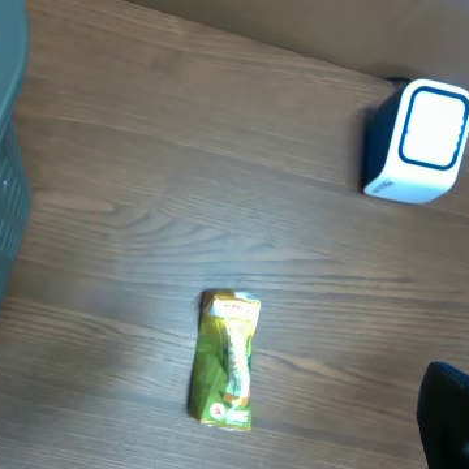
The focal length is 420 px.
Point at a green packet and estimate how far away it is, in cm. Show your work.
Location: (219, 396)
Edge pixels: (219, 426), (229, 290)
Span in pixels = √((229 − 219)² + (426 − 290)²) = 136 px
Real span ≈ 13.2 cm
Depth = focal length × real span / span in pixels = 420 × 13.2 / 136 = 40.8 cm
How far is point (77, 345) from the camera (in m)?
0.439
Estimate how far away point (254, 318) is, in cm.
43.2
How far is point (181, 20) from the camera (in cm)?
52.3
